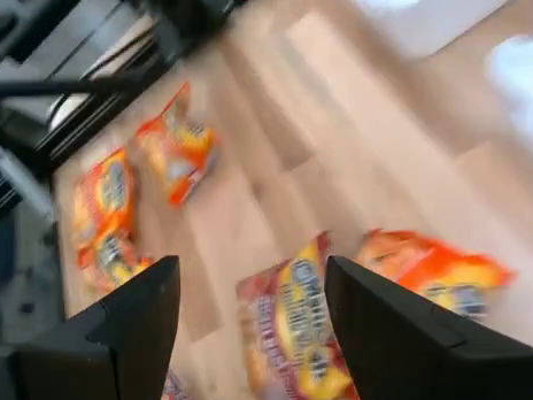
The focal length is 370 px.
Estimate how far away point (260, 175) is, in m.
0.427
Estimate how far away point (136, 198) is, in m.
0.526
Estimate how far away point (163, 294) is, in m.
0.083
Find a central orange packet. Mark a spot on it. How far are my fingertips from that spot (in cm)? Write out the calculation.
Where the fingertips would meet: pixel (256, 274), depth ~ 10.9 cm
Central orange packet: pixel (429, 276), depth ~ 26.3 cm
Forward = object depth - fingertip depth = 26.3 - 10.9 = 15.4 cm
Right of the fingertips ~ 13.8 cm
Down from the fingertips ~ 2.8 cm
Straight-line distance = sqrt(forward**2 + right**2 + down**2) = sqrt(15.4**2 + 13.8**2 + 2.8**2) = 20.9 cm
